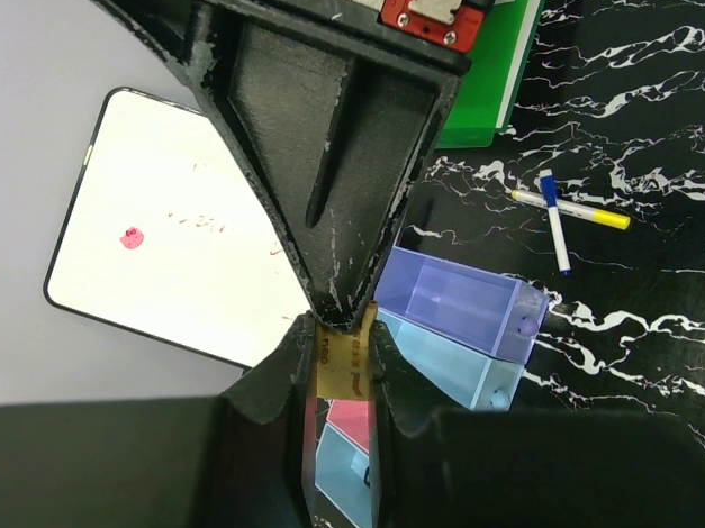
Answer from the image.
Calculate the distance from the spot at (188, 65) to the spot at (352, 245). (Unit: m) Format: JSON
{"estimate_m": 0.06}
Calculate the distance from the spot at (514, 130) to the spot at (665, 251). (Unit: m) Format: JSON
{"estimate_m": 0.22}
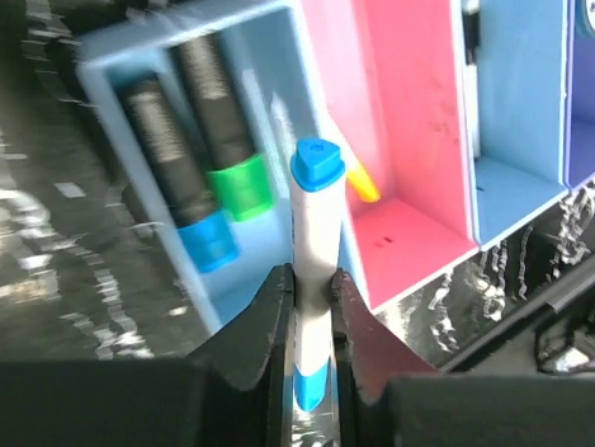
Calculate the distance from the spot at (486, 320) to the spot at (378, 188). (Unit: m) Format: JSON
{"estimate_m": 0.22}
Calculate the distance from the spot at (435, 213) to the spot at (466, 111). (Unit: m) Format: JSON
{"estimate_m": 0.08}
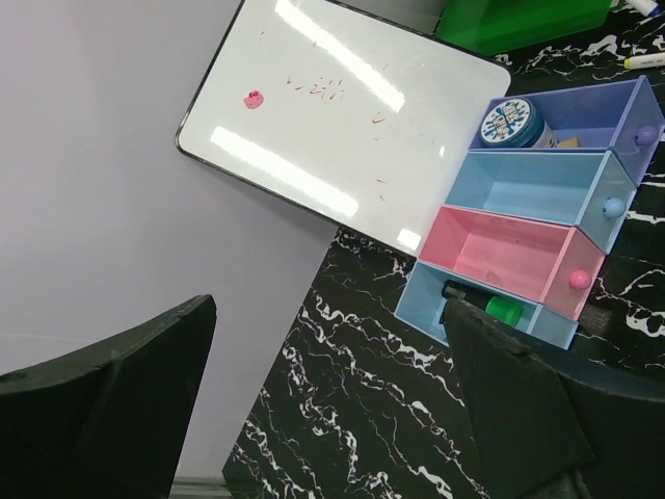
Calculate the distance from the spot at (456, 136) to the spot at (191, 120). (Unit: m) Format: JSON
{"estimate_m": 0.39}
Calculate the distance from the spot at (477, 414) to the spot at (514, 30). (Unit: m) Format: JSON
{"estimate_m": 0.66}
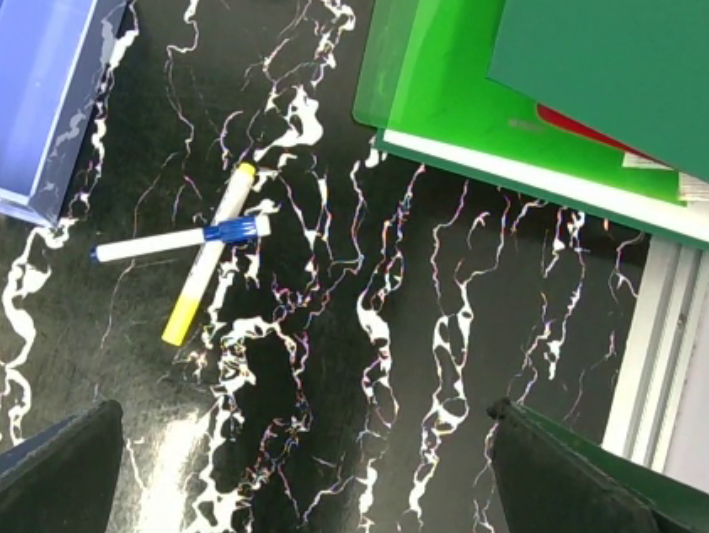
Calculate the distance from the spot at (684, 265) to the spot at (475, 216). (Unit: m) Format: JSON
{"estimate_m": 0.17}
Calculate the distance from the spot at (4, 375) to the spot at (309, 231). (Unit: m) Format: JSON
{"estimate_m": 0.21}
